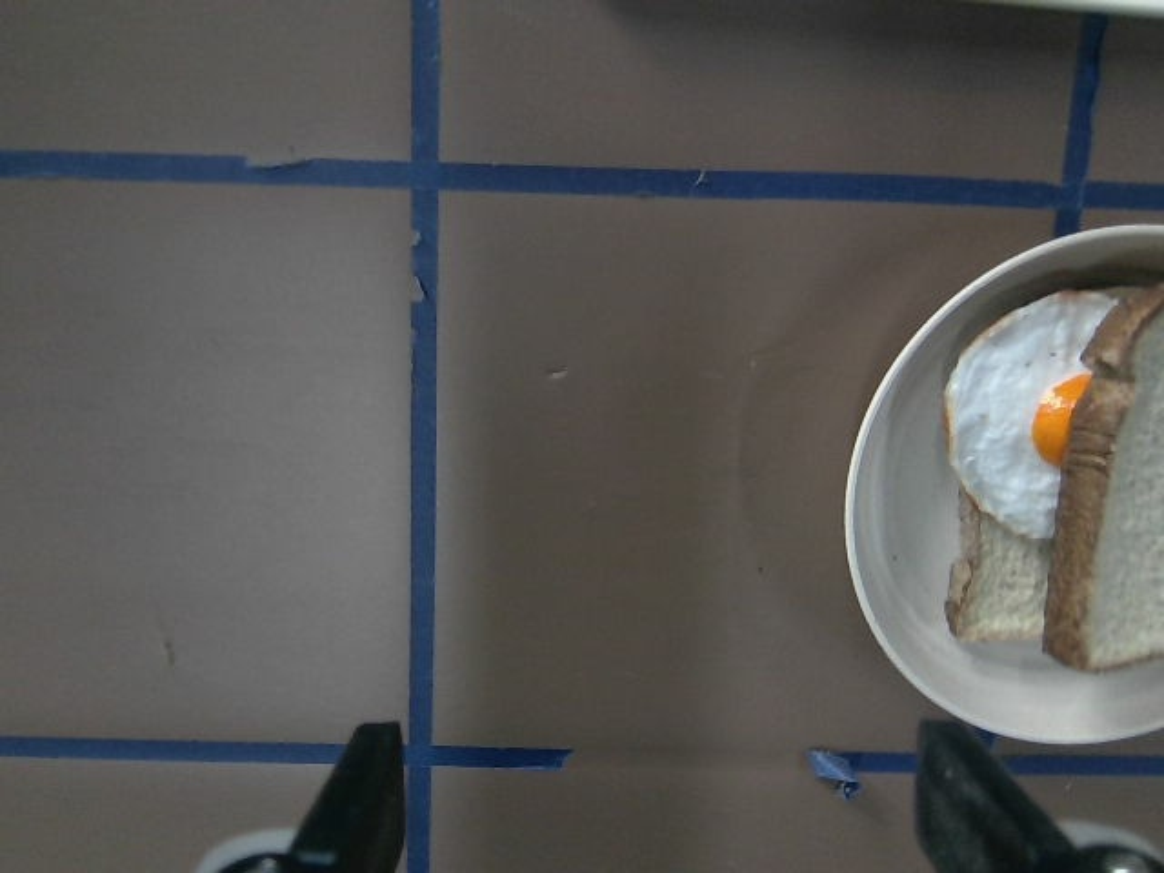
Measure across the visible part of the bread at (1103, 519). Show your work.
Physical span ≈ 12.5 cm
Edges: (1103, 322), (1103, 668)
Span in the image = 668 - 322 = 346 px
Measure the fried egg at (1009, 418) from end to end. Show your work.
Physical span ≈ 8.0 cm
Edges: (985, 510), (1041, 299)
Span in the image = √((1041 - 985)² + (510 - 299)²) = 218 px
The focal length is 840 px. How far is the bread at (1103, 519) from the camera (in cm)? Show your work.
Depth = focal length · physical span / span in the image = 840 · 12.5 / 346 = 30.3 cm
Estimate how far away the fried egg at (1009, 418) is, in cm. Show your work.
Depth = focal length · physical span / span in the image = 840 · 8.0 / 218 = 30.8 cm
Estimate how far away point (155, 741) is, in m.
0.355
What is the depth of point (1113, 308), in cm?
28.6
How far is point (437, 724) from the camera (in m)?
0.356
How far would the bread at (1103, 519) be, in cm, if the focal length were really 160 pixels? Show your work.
Depth = focal length · physical span / span in the image = 160 · 12.5 / 346 = 5.8 cm
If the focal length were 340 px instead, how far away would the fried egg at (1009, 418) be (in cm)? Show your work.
Depth = focal length · physical span / span in the image = 340 · 8.0 / 218 = 12.5 cm
